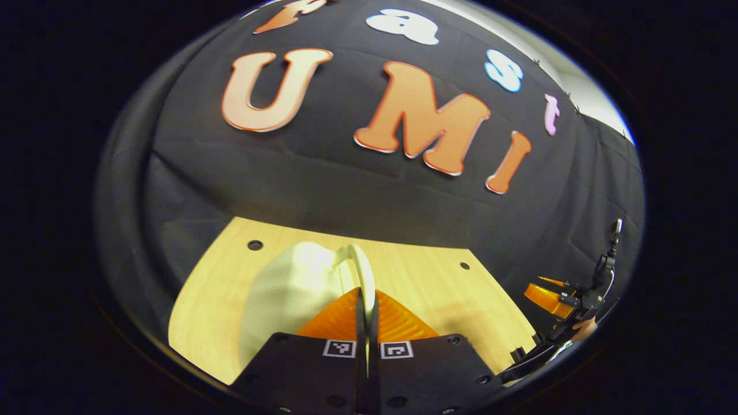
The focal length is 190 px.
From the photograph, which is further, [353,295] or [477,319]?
[477,319]

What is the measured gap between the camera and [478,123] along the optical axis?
0.500m

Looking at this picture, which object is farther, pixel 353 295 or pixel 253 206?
pixel 253 206

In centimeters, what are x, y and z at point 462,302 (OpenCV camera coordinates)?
(36.3, 40.9, 56.7)

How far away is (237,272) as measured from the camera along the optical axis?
0.443 metres

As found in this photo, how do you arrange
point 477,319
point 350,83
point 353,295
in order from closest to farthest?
point 353,295
point 350,83
point 477,319

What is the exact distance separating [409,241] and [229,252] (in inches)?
30.13

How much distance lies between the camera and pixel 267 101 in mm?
382

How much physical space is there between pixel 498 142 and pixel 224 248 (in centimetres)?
112.3

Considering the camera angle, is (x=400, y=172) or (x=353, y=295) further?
(x=400, y=172)

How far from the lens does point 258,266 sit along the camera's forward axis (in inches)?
20.00

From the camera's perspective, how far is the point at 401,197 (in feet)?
2.210

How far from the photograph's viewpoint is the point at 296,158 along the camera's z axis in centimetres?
51.9

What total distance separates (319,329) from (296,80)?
0.582 metres

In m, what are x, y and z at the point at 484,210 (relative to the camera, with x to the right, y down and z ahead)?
(0.542, 0.003, 0.743)

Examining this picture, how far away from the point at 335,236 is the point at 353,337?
28.05 inches

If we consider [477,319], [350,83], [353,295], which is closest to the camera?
[353,295]

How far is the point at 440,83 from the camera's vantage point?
1.350ft

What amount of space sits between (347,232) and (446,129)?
0.578 meters

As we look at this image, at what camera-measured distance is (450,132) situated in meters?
0.521

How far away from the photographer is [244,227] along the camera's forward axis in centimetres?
64.5

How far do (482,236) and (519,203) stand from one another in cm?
29.3

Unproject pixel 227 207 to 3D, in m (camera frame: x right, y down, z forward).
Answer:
(-0.556, -0.013, 0.573)
